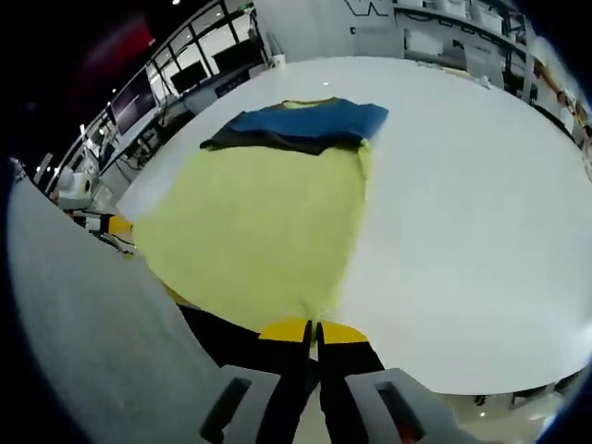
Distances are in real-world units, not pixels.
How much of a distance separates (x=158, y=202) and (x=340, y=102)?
0.429 meters

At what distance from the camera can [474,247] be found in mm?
145

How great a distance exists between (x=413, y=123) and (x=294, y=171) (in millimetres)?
228

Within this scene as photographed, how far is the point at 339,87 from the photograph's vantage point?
0.413m

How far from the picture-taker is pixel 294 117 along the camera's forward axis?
1.066 feet

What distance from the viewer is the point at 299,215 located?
207 millimetres

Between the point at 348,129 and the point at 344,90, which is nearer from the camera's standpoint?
the point at 348,129

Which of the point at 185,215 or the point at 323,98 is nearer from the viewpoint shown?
the point at 185,215

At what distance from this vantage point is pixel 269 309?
156 millimetres

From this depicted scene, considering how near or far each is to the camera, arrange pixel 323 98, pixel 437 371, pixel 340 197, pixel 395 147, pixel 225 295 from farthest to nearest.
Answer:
pixel 323 98 > pixel 395 147 > pixel 340 197 > pixel 225 295 > pixel 437 371

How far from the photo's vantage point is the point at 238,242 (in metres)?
0.205

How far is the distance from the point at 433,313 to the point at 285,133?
0.321 m

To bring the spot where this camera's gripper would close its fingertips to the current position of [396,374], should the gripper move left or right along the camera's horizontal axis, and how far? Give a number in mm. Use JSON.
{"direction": "right", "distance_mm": 22}

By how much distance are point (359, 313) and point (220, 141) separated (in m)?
0.396

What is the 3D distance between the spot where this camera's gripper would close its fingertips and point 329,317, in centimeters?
2.9

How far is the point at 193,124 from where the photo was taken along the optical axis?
56.3 centimetres

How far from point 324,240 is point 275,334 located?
0.110 meters

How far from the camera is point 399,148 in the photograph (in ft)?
0.777

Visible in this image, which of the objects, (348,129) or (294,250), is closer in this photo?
(294,250)

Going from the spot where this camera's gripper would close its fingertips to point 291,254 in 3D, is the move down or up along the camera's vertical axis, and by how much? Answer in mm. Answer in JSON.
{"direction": "up", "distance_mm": 33}

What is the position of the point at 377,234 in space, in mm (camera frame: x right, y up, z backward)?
(69, -4, -180)

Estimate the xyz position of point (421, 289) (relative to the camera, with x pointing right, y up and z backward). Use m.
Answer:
(0.100, -0.051, -0.143)

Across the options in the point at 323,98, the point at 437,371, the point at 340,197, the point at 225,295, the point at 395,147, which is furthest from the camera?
the point at 323,98

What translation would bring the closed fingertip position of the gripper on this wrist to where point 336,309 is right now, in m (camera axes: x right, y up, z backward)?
(0.014, -0.010, -0.025)

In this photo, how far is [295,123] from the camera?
1.027 ft

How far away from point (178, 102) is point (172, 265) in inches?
114.26

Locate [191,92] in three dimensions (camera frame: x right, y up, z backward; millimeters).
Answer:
(-1540, 1862, -1786)
